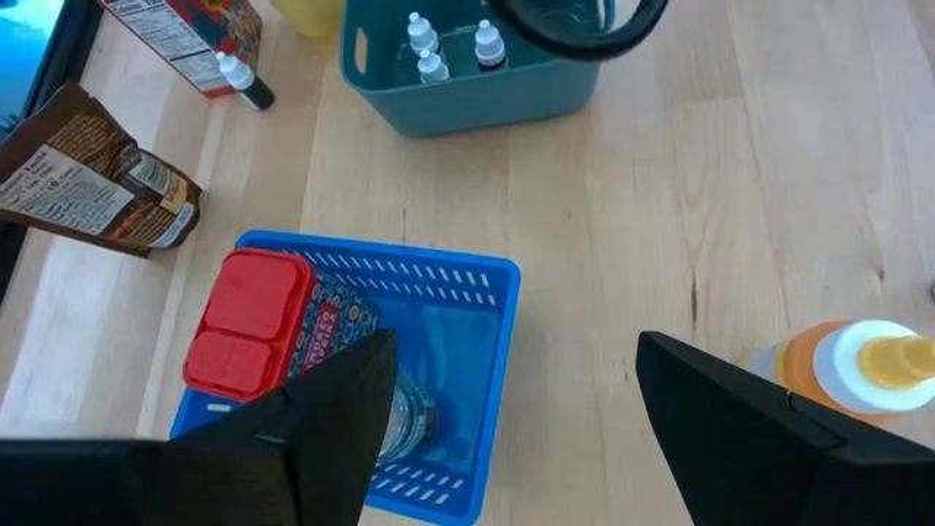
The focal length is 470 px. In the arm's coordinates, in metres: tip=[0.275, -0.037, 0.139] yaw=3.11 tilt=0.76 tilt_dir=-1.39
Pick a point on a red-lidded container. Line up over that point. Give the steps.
Red-lidded container: at (235, 367)
Going straight down, the gripper lands at: (547, 410)
Gap right in the picture ≈ -0.124 m
Gap up in the picture ≈ 0.012 m
Picture right, in the arm's axes = (cos(yaw), sin(yaw)) = (cos(3.11), sin(3.11)) = (-1.000, 0.032)
Picture up, in the arm's axes = (-sin(yaw), cos(yaw)) = (-0.032, -1.000)
Move = gap right * picture right + gap up * picture up = -0.124 * (-1.000, 0.032) + 0.012 * (-0.032, -1.000) = (0.124, -0.016) m
Target = tip + move = (0.275, -0.037) + (0.124, -0.016) = (0.399, -0.053) m
Length of the move = sqrt(0.124^2 + (-0.016)^2) = 0.125 m
Already lined up (within 0.02 m)? 0.125 >= 0.02, so no
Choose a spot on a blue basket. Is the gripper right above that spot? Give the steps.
Blue basket: at (443, 292)
Going straight down, the gripper lands at: (547, 410)
Gap right in the picture ≈ -0.052 m
Gap up in the picture ≈ 0.060 m
Picture right, in the arm's axes = (cos(yaw), sin(yaw)) = (cos(3.11), sin(3.11)) = (-1.000, 0.032)
Picture up, in the arm's axes = (-sin(yaw), cos(yaw)) = (-0.032, -1.000)
Move = gap right * picture right + gap up * picture up = -0.052 * (-1.000, 0.032) + 0.060 * (-0.032, -1.000) = (0.050, -0.062) m
Target = tip + move = (0.275, -0.037) + (0.050, -0.062) = (0.325, -0.099) m
Length of the move = sqrt(0.050^2 + (-0.062)^2) = 0.080 m
Lined up (within 0.02 m)? 0.080 >= 0.02, so no
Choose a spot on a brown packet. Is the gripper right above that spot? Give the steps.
Brown packet: at (89, 189)
Going straight down, the gripper lands at: (547, 410)
Gap right in the picture ≈ -0.253 m
Gap up in the picture ≈ 0.121 m
Picture right, in the arm's axes = (cos(yaw), sin(yaw)) = (cos(3.11), sin(3.11)) = (-1.000, 0.032)
Picture up, in the arm's axes = (-sin(yaw), cos(yaw)) = (-0.032, -1.000)
Move = gap right * picture right + gap up * picture up = -0.253 * (-1.000, 0.032) + 0.121 * (-0.032, -1.000) = (0.249, -0.129) m
Target = tip + move = (0.275, -0.037) + (0.249, -0.129) = (0.524, -0.166) m
Length of the move = sqrt(0.249^2 + (-0.129)^2) = 0.280 m
Lined up (within 0.02 m)? 0.280 >= 0.02, so no
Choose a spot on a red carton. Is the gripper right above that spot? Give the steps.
Red carton: at (190, 28)
Going straight down, the gripper lands at: (547, 410)
Gap right in the picture ≈ -0.216 m
Gap up in the picture ≈ 0.239 m
Picture right, in the arm's axes = (cos(yaw), sin(yaw)) = (cos(3.11), sin(3.11)) = (-1.000, 0.032)
Picture up, in the arm's axes = (-sin(yaw), cos(yaw)) = (-0.032, -1.000)
Move = gap right * picture right + gap up * picture up = -0.216 * (-1.000, 0.032) + 0.239 * (-0.032, -1.000) = (0.208, -0.246) m
Target = tip + move = (0.275, -0.037) + (0.208, -0.246) = (0.483, -0.283) m
Length of the move = sqrt(0.208^2 + (-0.246)^2) = 0.322 m
Lined up (within 0.02 m)? 0.322 >= 0.02, so no
